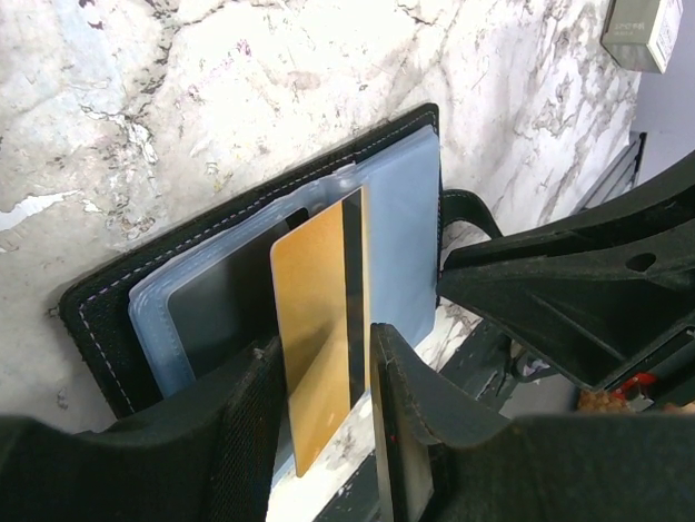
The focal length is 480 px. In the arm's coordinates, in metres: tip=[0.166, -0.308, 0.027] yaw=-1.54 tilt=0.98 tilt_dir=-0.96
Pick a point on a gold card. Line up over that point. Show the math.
Gold card: pixel (318, 255)
Spot straight below the gripper: (319, 329)
Gap right in the picture ≈ 0.000 m
Gap up in the picture ≈ 0.025 m
Picture right, in the arm's axes = (cos(yaw), sin(yaw)) = (cos(-1.54), sin(-1.54)) = (0.031, -1.000)
Picture up, in the arm's axes = (-sin(yaw), cos(yaw)) = (1.000, 0.031)
Move = gap right * picture right + gap up * picture up = 0.000 * (0.031, -1.000) + 0.025 * (1.000, 0.031) = (0.025, 0.001) m
New position = tip + move = (0.166, -0.308) + (0.025, 0.001) = (0.191, -0.307) m
Length of the move = sqrt(0.025^2 + 0.001^2) = 0.025 m
Lined up before moving (within 0.02 m)? 0.025 >= 0.02, so no
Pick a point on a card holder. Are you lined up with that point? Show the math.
Card holder: pixel (92, 303)
Spot straight below the gripper: (319, 329)
Gap right in the picture ≈ -0.060 m
Gap up in the picture ≈ 0.030 m
Picture right, in the arm's axes = (cos(yaw), sin(yaw)) = (cos(-1.54), sin(-1.54)) = (0.031, -1.000)
Picture up, in the arm's axes = (-sin(yaw), cos(yaw)) = (1.000, 0.031)
Move = gap right * picture right + gap up * picture up = -0.060 * (0.031, -1.000) + 0.030 * (1.000, 0.031) = (0.028, 0.061) m
New position = tip + move = (0.166, -0.308) + (0.028, 0.061) = (0.194, -0.247) m
Length of the move = sqrt(0.028^2 + 0.061^2) = 0.067 m
Lined up (within 0.02 m)? 0.067 >= 0.02, so no
